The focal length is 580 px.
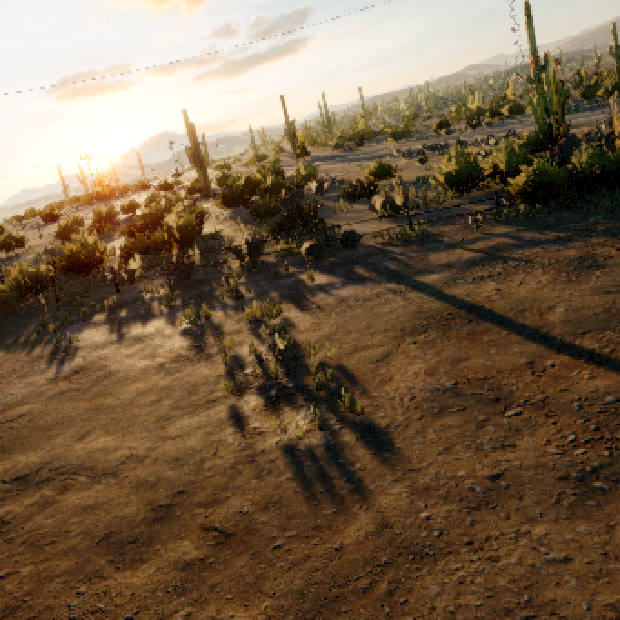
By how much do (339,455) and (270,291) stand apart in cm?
911

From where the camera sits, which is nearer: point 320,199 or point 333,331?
point 333,331

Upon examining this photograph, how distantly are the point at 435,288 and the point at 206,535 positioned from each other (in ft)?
27.3

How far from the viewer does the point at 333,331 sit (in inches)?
472

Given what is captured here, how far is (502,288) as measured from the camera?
12.4 m

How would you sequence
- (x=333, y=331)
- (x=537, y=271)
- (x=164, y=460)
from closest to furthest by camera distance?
(x=164, y=460) → (x=333, y=331) → (x=537, y=271)

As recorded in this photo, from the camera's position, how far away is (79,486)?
808cm

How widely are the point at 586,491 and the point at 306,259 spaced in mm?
13377

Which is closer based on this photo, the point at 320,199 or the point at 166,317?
the point at 166,317

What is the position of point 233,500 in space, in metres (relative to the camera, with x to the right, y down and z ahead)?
(-0.94, 2.25, 7.04)

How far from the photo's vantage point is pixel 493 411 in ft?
25.6

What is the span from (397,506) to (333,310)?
23.9ft

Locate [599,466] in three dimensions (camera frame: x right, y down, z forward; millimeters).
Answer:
(2903, 1568, 6350)

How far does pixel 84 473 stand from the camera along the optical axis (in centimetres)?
843

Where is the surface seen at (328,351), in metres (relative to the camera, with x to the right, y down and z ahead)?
(0.27, 0.72, 10.47)

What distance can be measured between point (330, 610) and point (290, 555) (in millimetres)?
833

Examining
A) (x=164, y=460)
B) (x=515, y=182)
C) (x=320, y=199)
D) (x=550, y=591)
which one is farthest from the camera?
(x=320, y=199)

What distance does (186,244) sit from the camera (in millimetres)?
25665

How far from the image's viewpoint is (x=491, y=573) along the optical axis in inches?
206

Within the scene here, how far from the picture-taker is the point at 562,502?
593 centimetres

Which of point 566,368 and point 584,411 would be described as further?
point 566,368

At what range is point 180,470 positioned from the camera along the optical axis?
26.1 feet

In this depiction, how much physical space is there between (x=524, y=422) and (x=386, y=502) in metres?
2.13
